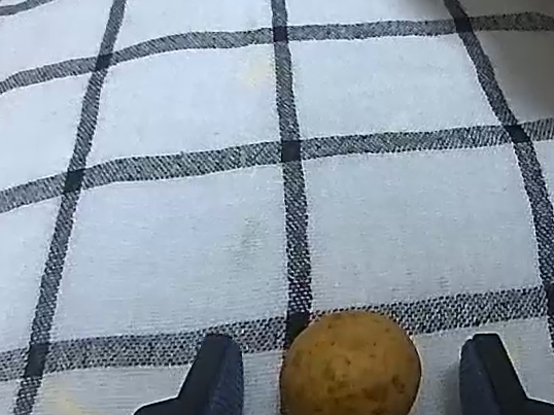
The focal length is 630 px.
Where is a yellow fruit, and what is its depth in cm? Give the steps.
Location: (350, 390)
Opposite edges: (279, 379), (421, 379)
Size in the image = 421 - 279 = 142 px
Actual size ≈ 2.6 cm
Depth = focal length × actual size / size in the image = 630 × 2.6 / 142 = 11.5 cm
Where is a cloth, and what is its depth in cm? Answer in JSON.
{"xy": [194, 64], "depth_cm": 19.4}
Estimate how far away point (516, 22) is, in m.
0.208
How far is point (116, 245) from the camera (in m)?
0.151
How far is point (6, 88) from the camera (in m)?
0.191
